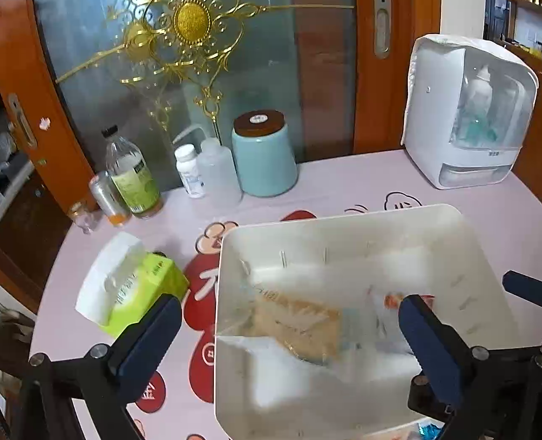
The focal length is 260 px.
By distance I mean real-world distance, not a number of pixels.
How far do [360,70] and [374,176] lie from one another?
0.733 ft

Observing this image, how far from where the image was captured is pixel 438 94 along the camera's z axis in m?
0.329

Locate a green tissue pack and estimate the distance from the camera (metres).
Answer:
[133,283], 0.294 metres

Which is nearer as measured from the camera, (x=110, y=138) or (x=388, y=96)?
(x=110, y=138)

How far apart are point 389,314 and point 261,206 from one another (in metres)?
0.285

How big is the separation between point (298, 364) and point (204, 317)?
143mm

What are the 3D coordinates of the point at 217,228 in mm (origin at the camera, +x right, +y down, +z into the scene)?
(-94, 14, 445)

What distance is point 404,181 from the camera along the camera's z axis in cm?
47.1

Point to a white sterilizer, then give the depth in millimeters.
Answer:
(470, 111), 328 millimeters

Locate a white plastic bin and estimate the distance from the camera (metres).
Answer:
(474, 258), 0.250 metres

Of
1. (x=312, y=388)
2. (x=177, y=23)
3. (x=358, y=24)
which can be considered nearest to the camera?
(x=312, y=388)

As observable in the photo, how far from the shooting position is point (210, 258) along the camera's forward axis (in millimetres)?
402

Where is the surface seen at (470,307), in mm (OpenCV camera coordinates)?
(260, 116, 252)

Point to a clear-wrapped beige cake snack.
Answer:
(297, 325)

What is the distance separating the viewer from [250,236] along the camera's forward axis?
32.3cm

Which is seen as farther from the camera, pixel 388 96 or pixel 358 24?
pixel 388 96

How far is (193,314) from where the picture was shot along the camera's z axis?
0.336 m

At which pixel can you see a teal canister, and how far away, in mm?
(264,155), 416 mm

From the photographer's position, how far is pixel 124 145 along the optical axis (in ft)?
1.303

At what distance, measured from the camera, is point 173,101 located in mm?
448

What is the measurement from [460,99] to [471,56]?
0.087 metres

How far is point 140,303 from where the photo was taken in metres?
0.279
